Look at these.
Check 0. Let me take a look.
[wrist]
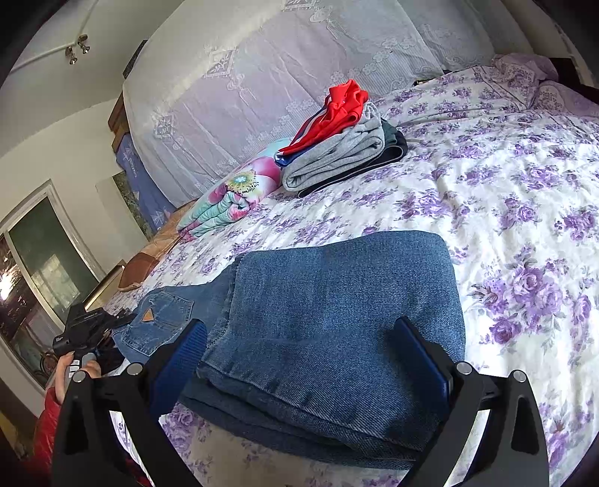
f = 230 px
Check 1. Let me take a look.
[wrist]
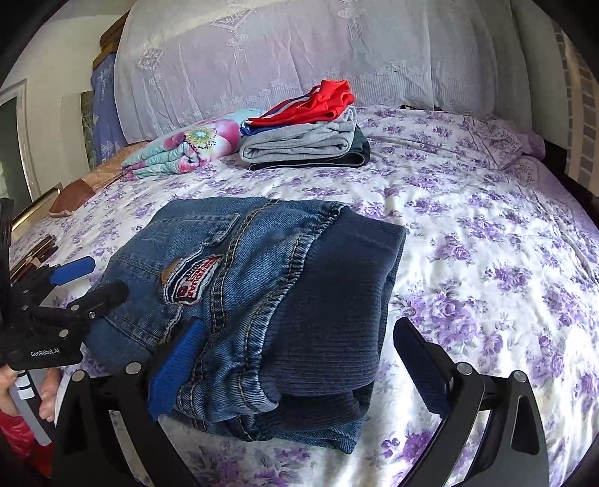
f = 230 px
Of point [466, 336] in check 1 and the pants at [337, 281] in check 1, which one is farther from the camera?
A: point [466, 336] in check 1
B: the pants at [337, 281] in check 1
A

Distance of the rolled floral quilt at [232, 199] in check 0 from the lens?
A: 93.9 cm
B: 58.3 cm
B

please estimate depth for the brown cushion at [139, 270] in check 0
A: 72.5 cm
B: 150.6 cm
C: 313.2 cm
A

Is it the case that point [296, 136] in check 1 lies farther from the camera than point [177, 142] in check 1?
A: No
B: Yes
A

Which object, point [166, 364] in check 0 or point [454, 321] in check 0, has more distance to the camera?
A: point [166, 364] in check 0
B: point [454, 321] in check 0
B

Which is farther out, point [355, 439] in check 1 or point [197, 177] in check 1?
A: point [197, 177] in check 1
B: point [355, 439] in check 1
A

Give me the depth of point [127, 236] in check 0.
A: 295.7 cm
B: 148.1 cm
B

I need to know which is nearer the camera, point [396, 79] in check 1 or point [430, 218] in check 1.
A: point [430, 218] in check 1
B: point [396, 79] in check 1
A

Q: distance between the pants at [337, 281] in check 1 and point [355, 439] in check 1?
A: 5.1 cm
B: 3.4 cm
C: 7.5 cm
C

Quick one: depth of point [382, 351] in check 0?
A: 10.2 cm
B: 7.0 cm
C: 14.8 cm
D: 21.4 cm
A

